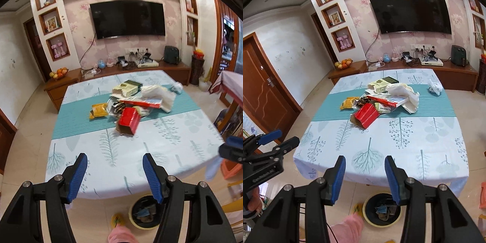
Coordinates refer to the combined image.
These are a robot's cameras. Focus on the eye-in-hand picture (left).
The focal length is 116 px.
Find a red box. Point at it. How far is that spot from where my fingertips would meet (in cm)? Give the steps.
Where the fingertips would meet: pixel (113, 156), depth ≈ 13.1 cm
Red box: pixel (129, 120), depth ≈ 36.8 cm
Forward = object depth − fingertip depth = 36.8 − 13.1 = 23.7 cm
Right of the fingertips ≈ 5.1 cm
Down from the fingertips ≈ -5.4 cm
Straight-line distance = √(forward² + right² + down²) = √(23.7² + 5.1² + (-5.4)²) = 24.8 cm
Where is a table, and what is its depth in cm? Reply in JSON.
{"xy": [133, 159], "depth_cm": 32.6}
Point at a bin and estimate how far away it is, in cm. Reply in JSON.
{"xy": [144, 211], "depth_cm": 62.9}
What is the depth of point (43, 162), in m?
1.10
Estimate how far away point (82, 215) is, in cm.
71.3
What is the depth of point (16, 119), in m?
1.65
